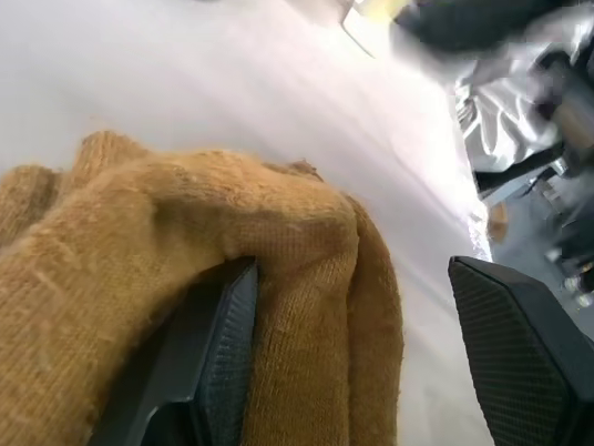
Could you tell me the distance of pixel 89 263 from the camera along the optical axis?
66mm

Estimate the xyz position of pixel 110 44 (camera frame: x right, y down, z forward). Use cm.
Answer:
(-6.4, -6.2, 15.5)

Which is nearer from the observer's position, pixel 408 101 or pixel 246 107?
pixel 246 107

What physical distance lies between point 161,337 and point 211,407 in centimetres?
1.5

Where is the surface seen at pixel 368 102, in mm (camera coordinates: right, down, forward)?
(48, -80, 294)

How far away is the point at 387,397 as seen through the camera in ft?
0.320

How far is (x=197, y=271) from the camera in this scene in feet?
0.284

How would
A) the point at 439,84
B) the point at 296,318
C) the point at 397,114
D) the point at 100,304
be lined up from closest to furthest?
the point at 100,304 < the point at 296,318 < the point at 397,114 < the point at 439,84

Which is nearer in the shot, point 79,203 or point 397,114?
point 79,203

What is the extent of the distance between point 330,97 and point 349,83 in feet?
0.145

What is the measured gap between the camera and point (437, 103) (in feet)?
1.340

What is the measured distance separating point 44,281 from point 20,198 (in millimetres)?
37

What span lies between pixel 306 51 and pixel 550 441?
0.848 feet

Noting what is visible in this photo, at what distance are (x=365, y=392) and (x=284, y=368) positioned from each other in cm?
2.1

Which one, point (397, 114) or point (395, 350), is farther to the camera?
point (397, 114)

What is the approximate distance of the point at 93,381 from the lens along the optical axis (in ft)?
0.203

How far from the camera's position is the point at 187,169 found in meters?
0.082

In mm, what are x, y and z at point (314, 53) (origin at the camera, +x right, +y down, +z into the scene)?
(11, -108, 284)

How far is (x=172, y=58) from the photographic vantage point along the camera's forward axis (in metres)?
0.175

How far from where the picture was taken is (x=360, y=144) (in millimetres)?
243

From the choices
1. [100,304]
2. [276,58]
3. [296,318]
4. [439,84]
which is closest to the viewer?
[100,304]

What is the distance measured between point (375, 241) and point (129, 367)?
6.7 centimetres

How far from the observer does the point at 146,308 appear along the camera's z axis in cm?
7.2
